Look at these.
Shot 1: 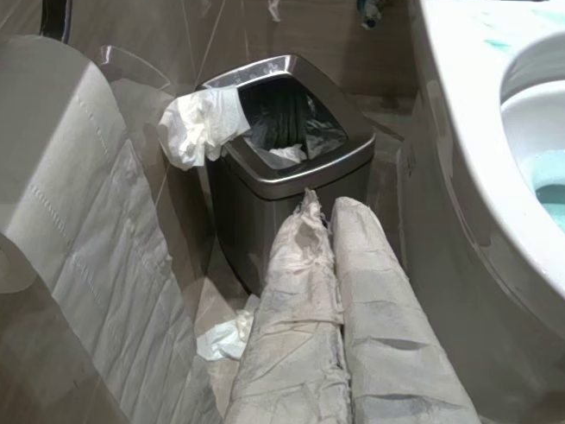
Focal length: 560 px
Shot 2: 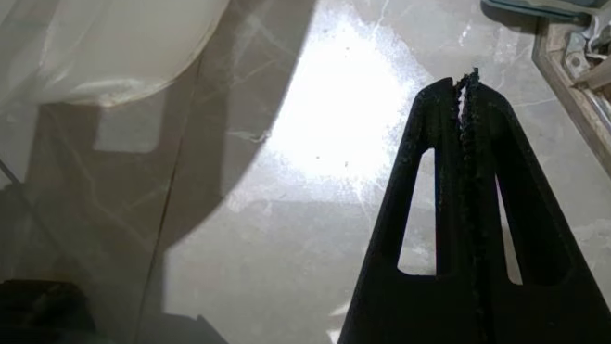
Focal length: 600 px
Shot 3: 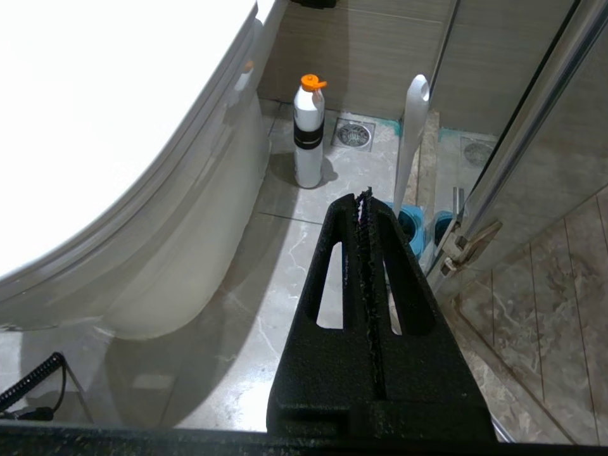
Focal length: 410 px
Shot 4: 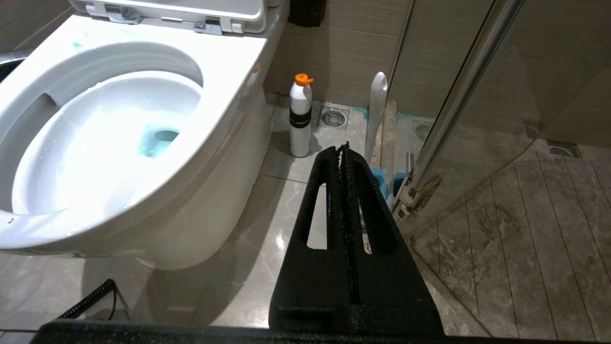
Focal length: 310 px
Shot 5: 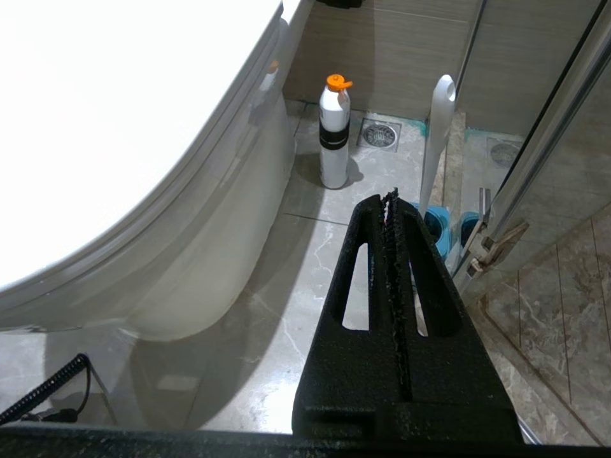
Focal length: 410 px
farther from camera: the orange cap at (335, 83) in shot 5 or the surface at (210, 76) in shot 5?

The orange cap at (335, 83) in shot 5, I'd say.

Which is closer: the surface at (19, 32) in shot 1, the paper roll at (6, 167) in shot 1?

Should be the paper roll at (6, 167) in shot 1.

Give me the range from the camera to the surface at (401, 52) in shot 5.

It's roughly 88.8 cm from the lens.

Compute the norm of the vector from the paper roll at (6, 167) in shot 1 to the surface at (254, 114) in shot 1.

Somewhere around 61.9 cm.

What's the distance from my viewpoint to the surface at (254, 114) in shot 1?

I'd say 82.1 cm.

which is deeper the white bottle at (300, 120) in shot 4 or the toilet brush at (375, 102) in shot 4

The white bottle is further away.

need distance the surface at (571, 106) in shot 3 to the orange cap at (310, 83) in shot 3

Around 47.4 cm.

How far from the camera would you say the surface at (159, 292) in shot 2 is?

Its depth is about 61.6 cm.

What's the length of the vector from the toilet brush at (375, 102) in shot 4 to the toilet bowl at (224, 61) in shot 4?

The distance is about 27.4 cm.

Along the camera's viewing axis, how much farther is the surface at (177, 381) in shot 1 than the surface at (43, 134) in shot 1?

About 18.6 cm.

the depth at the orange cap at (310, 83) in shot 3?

It's about 71.0 cm away.

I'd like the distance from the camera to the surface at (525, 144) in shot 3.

33.6 cm.

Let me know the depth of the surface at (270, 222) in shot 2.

About 60.2 cm.

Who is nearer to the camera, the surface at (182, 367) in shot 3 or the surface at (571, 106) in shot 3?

The surface at (571, 106) in shot 3, it seems.

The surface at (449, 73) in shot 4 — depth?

I'd say 86.7 cm.

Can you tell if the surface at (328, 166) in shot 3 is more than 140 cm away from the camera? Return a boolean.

false

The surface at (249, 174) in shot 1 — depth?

Approximately 65.8 cm.

